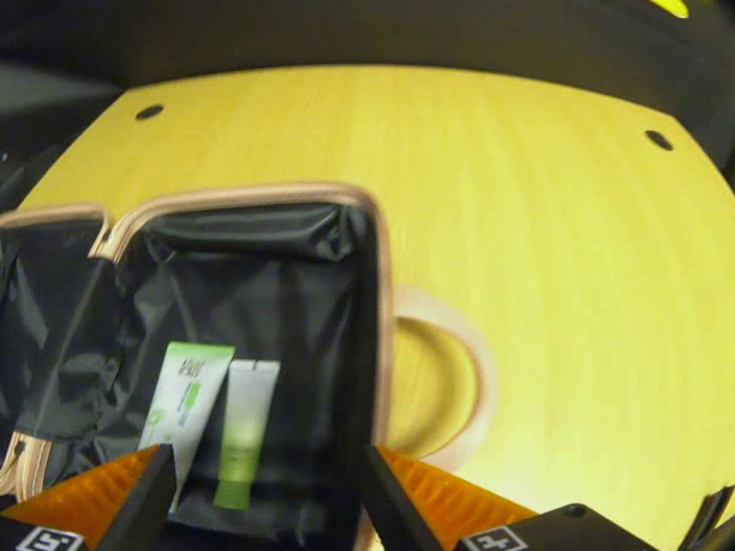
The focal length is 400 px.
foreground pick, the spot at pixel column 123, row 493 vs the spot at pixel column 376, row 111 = The spot at pixel column 123, row 493.
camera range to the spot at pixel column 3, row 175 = 45.1 centimetres.
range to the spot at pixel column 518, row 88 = 52.3 centimetres.
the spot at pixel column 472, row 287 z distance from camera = 31.3 centimetres.
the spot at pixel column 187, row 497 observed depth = 19.5 centimetres.
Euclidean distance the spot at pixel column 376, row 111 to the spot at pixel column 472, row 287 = 30.6 centimetres.
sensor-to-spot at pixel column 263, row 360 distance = 26.5 centimetres.
